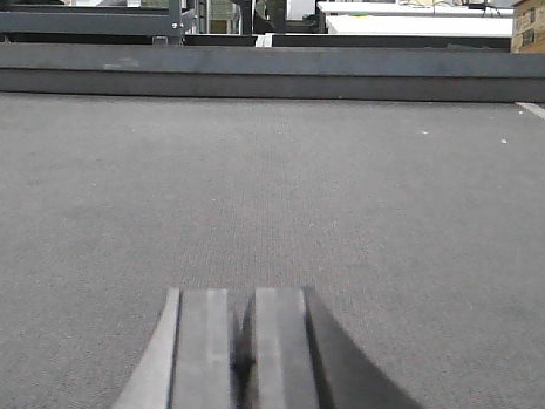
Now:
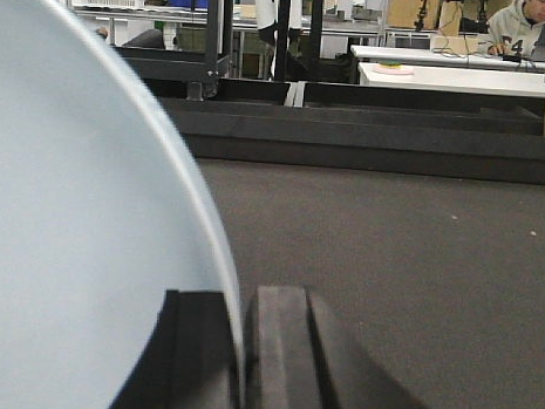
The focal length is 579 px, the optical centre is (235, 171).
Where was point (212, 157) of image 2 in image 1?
[180, 96]
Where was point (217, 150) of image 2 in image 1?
[184, 88]
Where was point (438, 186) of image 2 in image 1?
[409, 109]
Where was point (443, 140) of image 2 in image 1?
[412, 62]
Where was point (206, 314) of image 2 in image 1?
on the gripper
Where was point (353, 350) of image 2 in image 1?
on the gripper
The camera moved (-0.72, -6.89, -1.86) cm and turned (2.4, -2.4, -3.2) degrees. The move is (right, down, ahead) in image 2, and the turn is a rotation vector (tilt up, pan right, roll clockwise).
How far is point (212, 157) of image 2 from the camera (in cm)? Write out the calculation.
Same point in image 1: (180, 96)
Lens distortion: small
Without the rotation = (180, 96) rotated by (-2.4, 2.4, 3.2) degrees = (208, 118)
Parallax in y = 118 - 157 = -39 px
Pixels from centre = 118 - 171 = -53 px
Depth = (focal length * move down - pixels from centre * move ahead) / parallax = (579 * (-6.89) - (-53) * (-1.86)) / (-39) = (-3989.31 - 98.58) / (-39) = -4087.89 / (-39) = 104.8 cm
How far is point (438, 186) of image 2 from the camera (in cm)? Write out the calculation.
Same point in image 1: (409, 109)
Lens distortion: small
Without the rotation = (409, 109) rotated by (-2.4, 2.4, 3.2) degrees = (438, 143)
Parallax in y = 143 - 186 = -43 px
Pixels from centre = 143 - 171 = -28 px
Depth = (focal length * move down - pixels from centre * move ahead) / parallax = (579 * (-6.89) - (-28) * (-1.86)) / (-43) = (-3989.31 - 52.08) / (-43) = -4041.39 / (-43) = 94.0 cm
